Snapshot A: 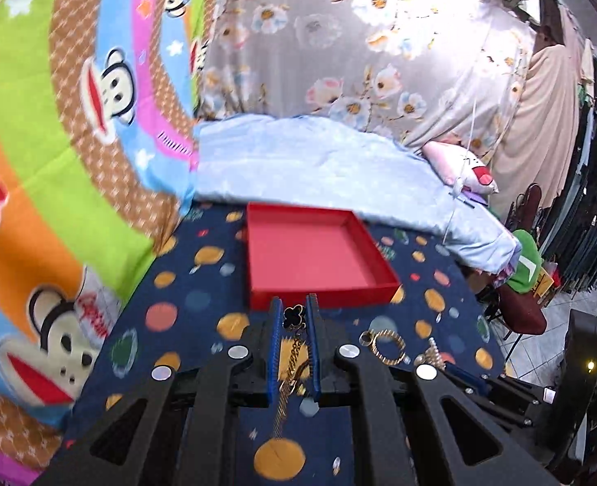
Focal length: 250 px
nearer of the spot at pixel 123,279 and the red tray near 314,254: the spot at pixel 123,279
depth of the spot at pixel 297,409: 25.3 cm
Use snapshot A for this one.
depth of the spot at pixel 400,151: 123.4 cm
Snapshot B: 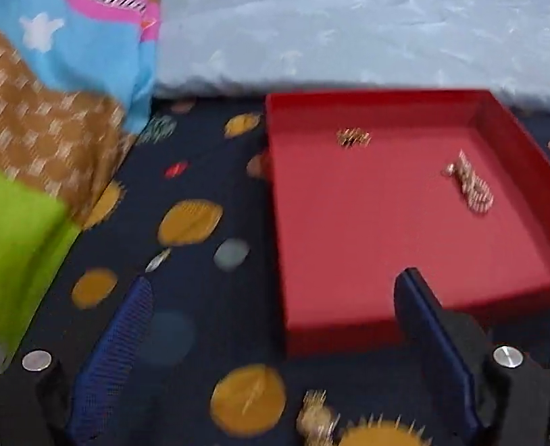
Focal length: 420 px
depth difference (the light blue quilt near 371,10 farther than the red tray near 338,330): 32.8 cm
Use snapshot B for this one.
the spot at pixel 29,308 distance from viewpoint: 27.2 cm
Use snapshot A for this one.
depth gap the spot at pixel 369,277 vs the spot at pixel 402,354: 12.7 cm
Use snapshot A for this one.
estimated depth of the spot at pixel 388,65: 95.8 cm
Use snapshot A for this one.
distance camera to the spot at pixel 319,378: 6.8 cm
